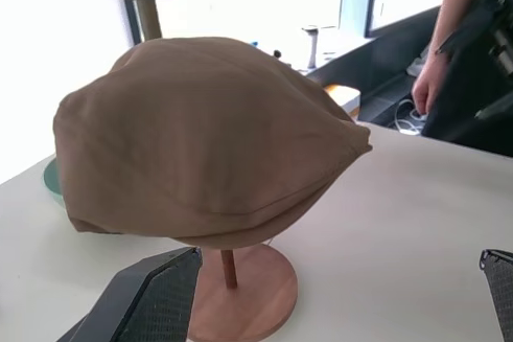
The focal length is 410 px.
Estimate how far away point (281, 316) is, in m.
0.409
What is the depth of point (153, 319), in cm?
7.5
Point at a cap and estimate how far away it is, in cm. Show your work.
Pixel: (194, 146)
Edges: (53, 121), (355, 161)
Apparent size = √((355 − 53)² + (161 − 121)²) = 305 px
Actual size ≈ 20.0 cm
Depth = focal length × actual size / apparent size = 410 × 20.0 / 305 = 26.9 cm
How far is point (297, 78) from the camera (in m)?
0.302
